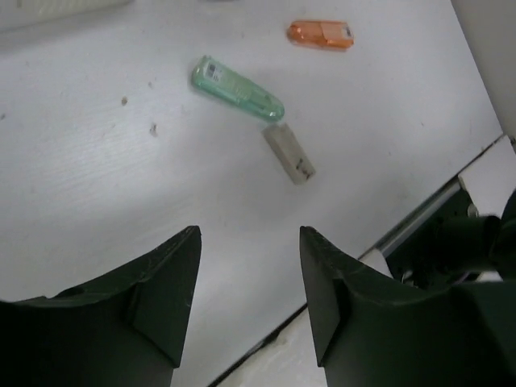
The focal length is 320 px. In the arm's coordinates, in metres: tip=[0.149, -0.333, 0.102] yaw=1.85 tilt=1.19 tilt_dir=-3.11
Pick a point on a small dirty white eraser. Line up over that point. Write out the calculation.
Small dirty white eraser: at (280, 137)
Where the gripper would land: (186, 246)
Gap right in the image ~ 0.076 m
Gap up in the image ~ 0.097 m
Image right, in the arm's axes = (cos(yaw), sin(yaw)) = (cos(1.85), sin(1.85)) = (-0.276, 0.961)
Image up, in the arm's axes = (-sin(yaw), cos(yaw)) = (-0.961, -0.276)
Move = gap right * image right + gap up * image up = 0.076 * (-0.276, 0.961) + 0.097 * (-0.961, -0.276) = (-0.114, 0.046) m
Goal = tip + move = (0.149, -0.333) + (-0.114, 0.046) = (0.035, -0.287) m
Distance to move = sqrt((-0.114)**2 + 0.046**2) = 0.123 m
Lined up before moving (within 0.02 m)? 0.123 >= 0.02, so no
